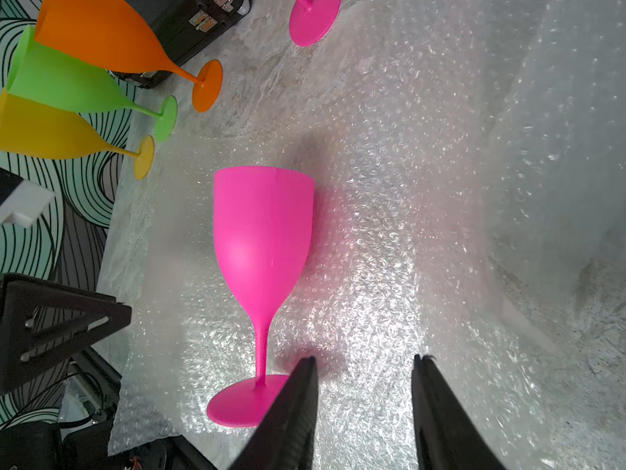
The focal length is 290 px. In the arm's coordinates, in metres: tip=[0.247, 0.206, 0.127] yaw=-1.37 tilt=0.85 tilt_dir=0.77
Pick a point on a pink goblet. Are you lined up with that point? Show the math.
Pink goblet: at (263, 198)
Spot straight below the gripper: (450, 327)
Error right in the picture ≈ -0.120 m
Error up in the picture ≈ 0.085 m
Picture right, in the arm's axes = (cos(yaw), sin(yaw)) = (cos(-1.37), sin(-1.37)) = (0.199, -0.980)
Picture up, in the arm's axes = (-sin(yaw), cos(yaw)) = (0.980, 0.199)
Move = error right × picture right + error up × picture up = -0.120 × (0.199, -0.980) + 0.085 × (0.980, 0.199) = (0.059, 0.135) m
Goal = tip + move = (0.247, 0.206) + (0.059, 0.135) = (0.306, 0.341) m
Length of the move = √(0.059² + 0.135²) = 0.147 m
Lined up (within 0.02 m)? 0.147 ≥ 0.02, so no
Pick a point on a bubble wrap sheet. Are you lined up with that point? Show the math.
Bubble wrap sheet: at (438, 114)
Spot straight below the gripper: (450, 327)
Error right in the picture ≈ 0.001 m
Error up in the picture ≈ 0.143 m
Picture right, in the arm's axes = (cos(yaw), sin(yaw)) = (cos(-1.37), sin(-1.37)) = (0.199, -0.980)
Picture up, in the arm's axes = (-sin(yaw), cos(yaw)) = (0.980, 0.199)
Move = error right × picture right + error up × picture up = 0.001 × (0.199, -0.980) + 0.143 × (0.980, 0.199) = (0.140, 0.027) m
Goal = tip + move = (0.247, 0.206) + (0.140, 0.027) = (0.387, 0.233) m
Length of the move = √(0.140² + 0.027²) = 0.143 m
Lined up (within 0.02 m)? 0.143 ≥ 0.02, so no
